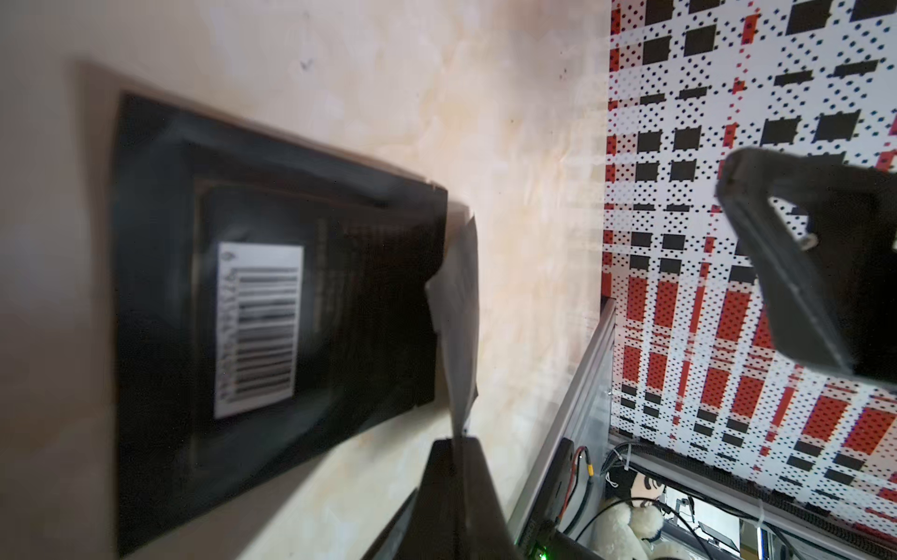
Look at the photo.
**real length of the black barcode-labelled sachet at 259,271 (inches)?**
Roughly 1.4 in at its longest.

